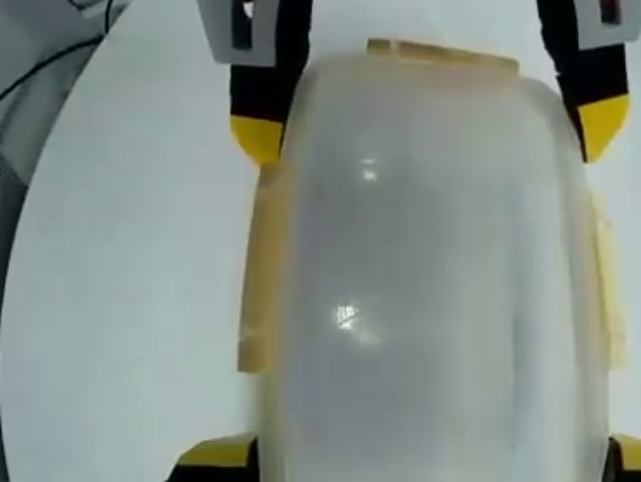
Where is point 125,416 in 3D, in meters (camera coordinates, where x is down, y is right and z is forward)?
(0.086, -0.111, 0.161)

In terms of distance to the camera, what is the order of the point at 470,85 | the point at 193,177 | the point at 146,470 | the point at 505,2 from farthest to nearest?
the point at 505,2, the point at 193,177, the point at 146,470, the point at 470,85

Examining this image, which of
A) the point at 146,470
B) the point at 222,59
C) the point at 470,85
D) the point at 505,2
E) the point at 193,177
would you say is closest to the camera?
the point at 222,59

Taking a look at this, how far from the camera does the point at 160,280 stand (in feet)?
0.596

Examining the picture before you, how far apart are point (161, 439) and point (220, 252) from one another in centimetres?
10.0

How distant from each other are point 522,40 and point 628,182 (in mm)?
136

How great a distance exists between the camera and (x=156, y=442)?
155 mm

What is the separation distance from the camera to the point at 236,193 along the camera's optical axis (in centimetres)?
19.1

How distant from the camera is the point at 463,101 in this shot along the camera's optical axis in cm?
12.2

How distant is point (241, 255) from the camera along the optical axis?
0.180 m

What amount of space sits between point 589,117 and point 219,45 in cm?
12.1

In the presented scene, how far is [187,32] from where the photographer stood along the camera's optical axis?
0.820 ft

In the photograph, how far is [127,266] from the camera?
7.37 inches

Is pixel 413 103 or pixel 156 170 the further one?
pixel 156 170

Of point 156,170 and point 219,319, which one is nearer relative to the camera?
point 219,319

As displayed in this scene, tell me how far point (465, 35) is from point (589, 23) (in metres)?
0.182

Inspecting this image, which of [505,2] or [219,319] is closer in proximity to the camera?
[219,319]

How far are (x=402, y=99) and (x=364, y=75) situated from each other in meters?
0.018

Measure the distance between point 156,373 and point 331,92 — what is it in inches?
5.96

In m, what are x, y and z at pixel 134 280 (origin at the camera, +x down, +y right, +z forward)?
(0.018, -0.105, 0.184)

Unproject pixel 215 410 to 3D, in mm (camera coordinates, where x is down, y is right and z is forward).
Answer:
(76, -54, 157)

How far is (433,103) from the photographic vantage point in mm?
123

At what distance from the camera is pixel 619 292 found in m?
0.153
